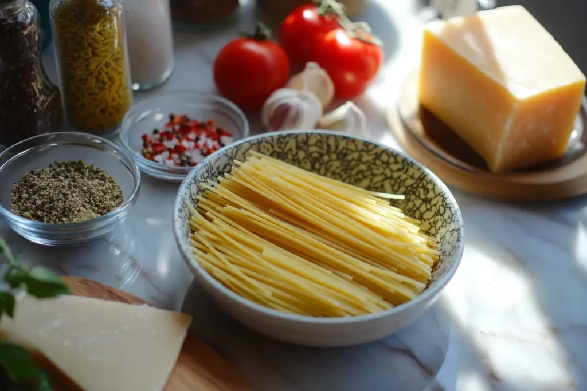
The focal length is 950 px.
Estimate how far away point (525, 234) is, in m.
0.72
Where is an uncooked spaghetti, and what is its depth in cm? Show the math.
Location: (309, 242)
Opposite edges: (192, 212), (430, 272)
Span in the image = √((430 - 192)² + (272 - 212)²) = 245 px
Real span ≈ 16.4 cm
Depth = focal length · real span / span in the image = 950 · 16.4 / 245 = 63.6 cm
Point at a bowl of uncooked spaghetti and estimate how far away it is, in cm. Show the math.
Location: (319, 236)
Opposite edges: (173, 215), (460, 255)
Span in the image = √((460 - 173)² + (255 - 215)²) = 290 px
Real span ≈ 19.5 cm
Depth = focal length · real span / span in the image = 950 · 19.5 / 290 = 63.9 cm
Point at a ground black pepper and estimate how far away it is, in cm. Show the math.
Location: (66, 193)
Opposite edges: (13, 196), (121, 190)
Span in the image = √((121 - 13)² + (196 - 190)²) = 108 px
Real span ≈ 7.8 cm
Depth = focal length · real span / span in the image = 950 · 7.8 / 108 = 68.6 cm
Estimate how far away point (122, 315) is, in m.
0.60
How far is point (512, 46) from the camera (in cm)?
75.9
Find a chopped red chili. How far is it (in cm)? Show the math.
Location: (184, 141)
Opposite edges: (143, 148), (231, 134)
Span in the image = √((231 - 143)² + (148 - 134)²) = 89 px
Real span ≈ 7.2 cm
Depth = focal length · real span / span in the image = 950 · 7.2 / 89 = 76.9 cm
